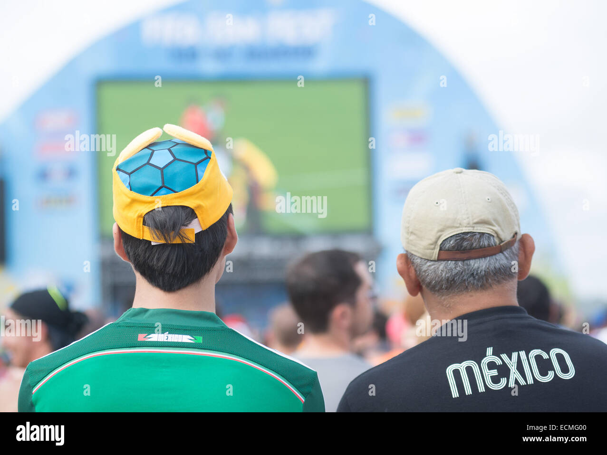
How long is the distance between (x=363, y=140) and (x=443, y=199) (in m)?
11.8

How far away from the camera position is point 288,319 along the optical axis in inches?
132

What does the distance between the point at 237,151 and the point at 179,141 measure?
1175 centimetres

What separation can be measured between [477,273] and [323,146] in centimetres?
1178

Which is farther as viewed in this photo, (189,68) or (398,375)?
(189,68)

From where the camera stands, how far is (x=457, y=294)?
1.52m

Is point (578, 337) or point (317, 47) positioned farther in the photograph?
point (317, 47)

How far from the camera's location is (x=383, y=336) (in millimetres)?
5229

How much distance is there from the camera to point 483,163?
13.0 m

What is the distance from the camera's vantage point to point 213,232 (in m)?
1.45

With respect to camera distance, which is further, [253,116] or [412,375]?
[253,116]

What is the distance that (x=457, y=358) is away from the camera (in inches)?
53.6

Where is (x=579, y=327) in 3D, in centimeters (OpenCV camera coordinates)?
(430, 155, 881)

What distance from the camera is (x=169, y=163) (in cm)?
143

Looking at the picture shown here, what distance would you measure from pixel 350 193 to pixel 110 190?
548cm

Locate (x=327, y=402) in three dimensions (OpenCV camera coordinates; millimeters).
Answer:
(94, 680, 2188)

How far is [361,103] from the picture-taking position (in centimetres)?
1315

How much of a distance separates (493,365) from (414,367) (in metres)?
0.18

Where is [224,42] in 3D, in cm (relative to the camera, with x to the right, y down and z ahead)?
(-191, -450, 1364)

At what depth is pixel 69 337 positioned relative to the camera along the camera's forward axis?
276 centimetres

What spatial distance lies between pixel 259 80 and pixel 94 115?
3.90 metres
